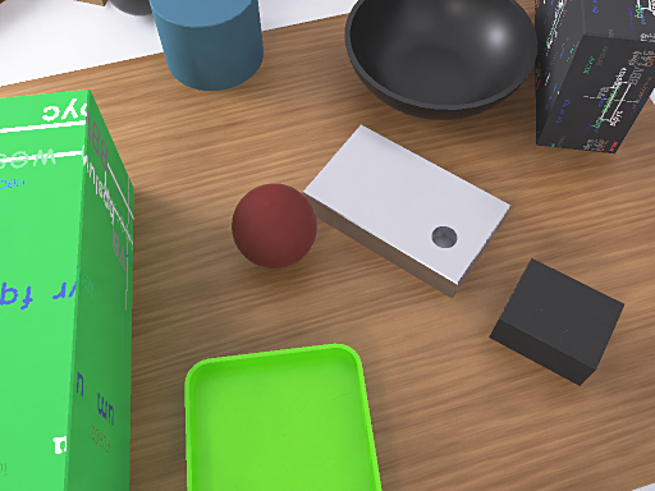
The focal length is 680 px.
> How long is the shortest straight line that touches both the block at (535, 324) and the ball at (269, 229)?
Around 9.0 cm
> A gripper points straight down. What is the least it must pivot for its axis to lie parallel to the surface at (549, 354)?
Around 0 degrees
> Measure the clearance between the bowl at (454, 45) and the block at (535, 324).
Around 8.2 cm
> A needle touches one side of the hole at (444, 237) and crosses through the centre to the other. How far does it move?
Around 1.2 cm
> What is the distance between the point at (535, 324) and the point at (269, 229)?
Around 12.2 cm
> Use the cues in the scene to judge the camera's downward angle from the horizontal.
Around 61 degrees
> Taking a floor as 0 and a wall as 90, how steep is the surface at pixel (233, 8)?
Around 1 degree
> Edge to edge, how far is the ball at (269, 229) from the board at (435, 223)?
Around 0.6 cm
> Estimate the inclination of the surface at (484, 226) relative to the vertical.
Around 89 degrees
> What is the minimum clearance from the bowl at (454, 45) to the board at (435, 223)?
Around 1.6 cm
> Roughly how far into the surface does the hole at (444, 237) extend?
Around 1.0 cm
